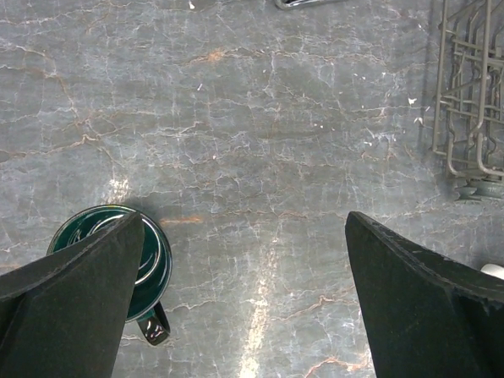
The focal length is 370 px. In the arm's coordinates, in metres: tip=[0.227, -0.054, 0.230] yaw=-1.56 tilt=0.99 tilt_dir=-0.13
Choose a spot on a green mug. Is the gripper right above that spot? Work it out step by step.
Green mug: at (87, 221)
Spot straight below the gripper: (200, 214)
Gap right in the picture ≈ -0.090 m
Gap up in the picture ≈ -0.003 m
Picture right, in the arm's axes = (cos(yaw), sin(yaw)) = (cos(-1.56), sin(-1.56)) = (0.011, -1.000)
Picture up, in the arm's axes = (-sin(yaw), cos(yaw)) = (1.000, 0.011)
Move = gap right × picture right + gap up × picture up = -0.090 × (0.011, -1.000) + (-0.003) × (1.000, 0.011) = (-0.004, 0.090) m
Goal = tip + move = (0.227, -0.054) + (-0.004, 0.090) = (0.223, 0.036) m
Length of the move = √((-0.004)² + 0.090²) = 0.090 m
Lined up (within 0.02 m)? 0.090 ≥ 0.02, so no
